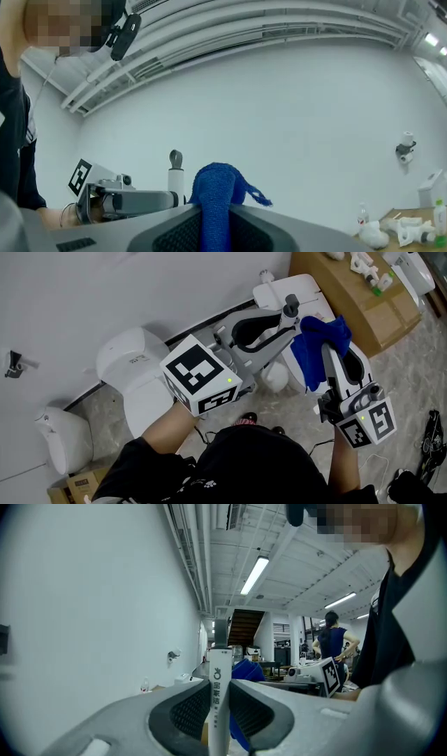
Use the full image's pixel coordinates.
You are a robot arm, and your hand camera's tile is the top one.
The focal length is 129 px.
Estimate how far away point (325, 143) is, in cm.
77.1
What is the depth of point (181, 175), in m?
0.175
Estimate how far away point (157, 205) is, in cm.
14.1
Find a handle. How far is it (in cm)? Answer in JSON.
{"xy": [175, 179], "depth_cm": 16.8}
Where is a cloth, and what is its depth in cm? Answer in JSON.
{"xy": [214, 212], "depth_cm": 9.3}
